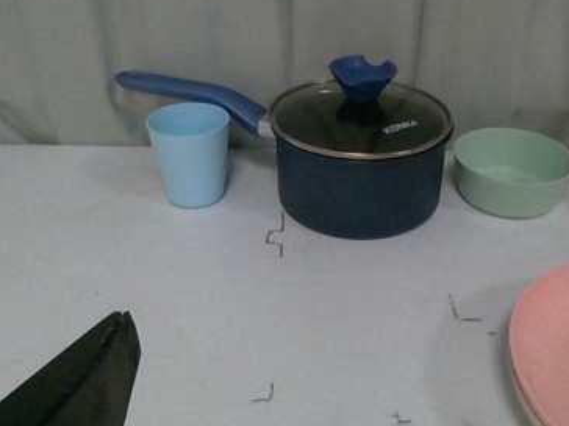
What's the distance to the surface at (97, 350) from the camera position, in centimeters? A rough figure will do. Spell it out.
Nine centimetres.
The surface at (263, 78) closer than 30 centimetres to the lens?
No.
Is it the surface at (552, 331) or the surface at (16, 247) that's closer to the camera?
The surface at (552, 331).
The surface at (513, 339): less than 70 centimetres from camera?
Yes.
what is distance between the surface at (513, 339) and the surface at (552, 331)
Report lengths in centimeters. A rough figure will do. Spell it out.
Five centimetres.
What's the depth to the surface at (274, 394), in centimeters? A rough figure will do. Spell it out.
Forty-two centimetres.
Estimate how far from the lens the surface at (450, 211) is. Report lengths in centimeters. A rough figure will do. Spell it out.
Sixty-one centimetres.
